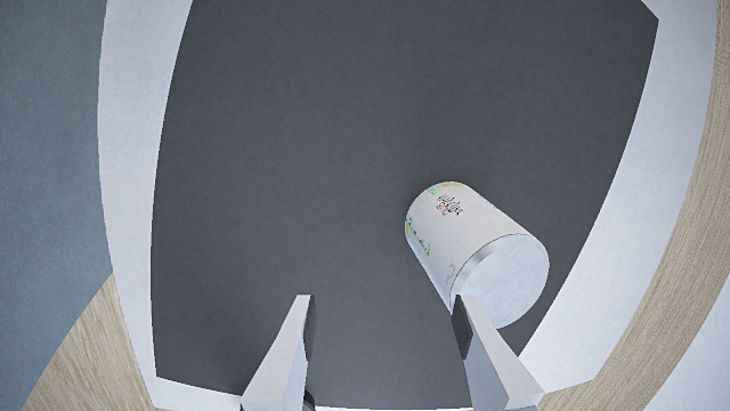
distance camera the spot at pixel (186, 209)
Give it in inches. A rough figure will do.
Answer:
10 in
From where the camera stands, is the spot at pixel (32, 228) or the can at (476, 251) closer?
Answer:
the can at (476, 251)
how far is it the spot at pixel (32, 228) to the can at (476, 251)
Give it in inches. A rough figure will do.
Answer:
21 in
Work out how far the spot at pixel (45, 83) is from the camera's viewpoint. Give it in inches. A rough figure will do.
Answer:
12 in
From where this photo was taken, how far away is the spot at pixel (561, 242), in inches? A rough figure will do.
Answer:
13 in
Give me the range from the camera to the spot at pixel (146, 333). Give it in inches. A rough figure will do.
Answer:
12 in
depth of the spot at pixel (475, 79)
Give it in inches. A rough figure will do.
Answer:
10 in
